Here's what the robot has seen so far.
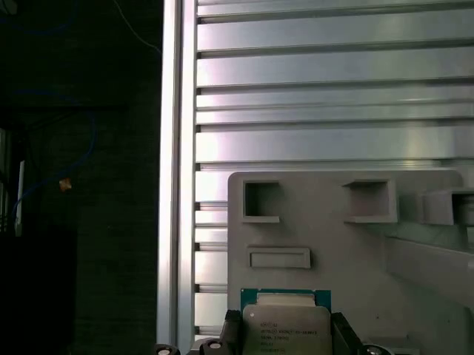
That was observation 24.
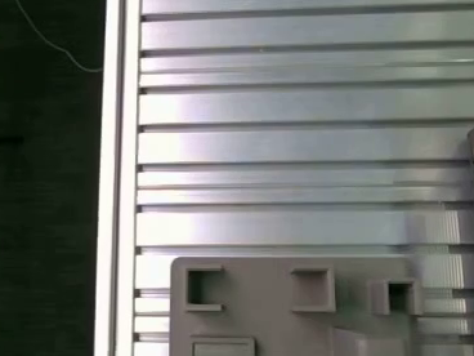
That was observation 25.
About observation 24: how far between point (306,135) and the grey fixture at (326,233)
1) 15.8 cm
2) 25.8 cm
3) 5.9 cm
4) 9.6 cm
4) 9.6 cm
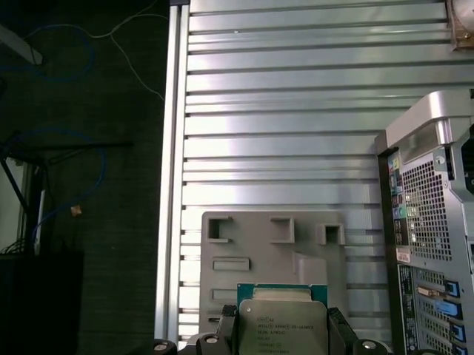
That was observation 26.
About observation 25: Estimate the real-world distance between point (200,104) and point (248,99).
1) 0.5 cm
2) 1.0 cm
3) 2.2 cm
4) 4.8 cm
4) 4.8 cm
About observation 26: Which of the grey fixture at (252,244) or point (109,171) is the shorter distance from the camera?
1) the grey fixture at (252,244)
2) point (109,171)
1) the grey fixture at (252,244)
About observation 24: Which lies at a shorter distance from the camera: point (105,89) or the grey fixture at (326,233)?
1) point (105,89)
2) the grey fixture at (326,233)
2) the grey fixture at (326,233)
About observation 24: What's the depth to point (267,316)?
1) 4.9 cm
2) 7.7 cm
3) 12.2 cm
3) 12.2 cm
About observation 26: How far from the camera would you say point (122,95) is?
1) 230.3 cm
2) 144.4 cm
2) 144.4 cm
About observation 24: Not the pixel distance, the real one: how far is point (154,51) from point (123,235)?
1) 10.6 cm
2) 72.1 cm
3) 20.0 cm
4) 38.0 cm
2) 72.1 cm
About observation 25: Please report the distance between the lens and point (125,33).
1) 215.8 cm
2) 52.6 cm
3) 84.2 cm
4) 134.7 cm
2) 52.6 cm
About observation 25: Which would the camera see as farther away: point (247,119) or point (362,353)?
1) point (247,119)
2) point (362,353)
1) point (247,119)
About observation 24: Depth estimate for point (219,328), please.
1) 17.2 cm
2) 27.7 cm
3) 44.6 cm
2) 27.7 cm
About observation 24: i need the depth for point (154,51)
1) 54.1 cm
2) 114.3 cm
2) 114.3 cm
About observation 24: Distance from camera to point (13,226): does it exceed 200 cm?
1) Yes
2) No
2) No
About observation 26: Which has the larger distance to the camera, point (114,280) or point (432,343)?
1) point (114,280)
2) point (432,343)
1) point (114,280)
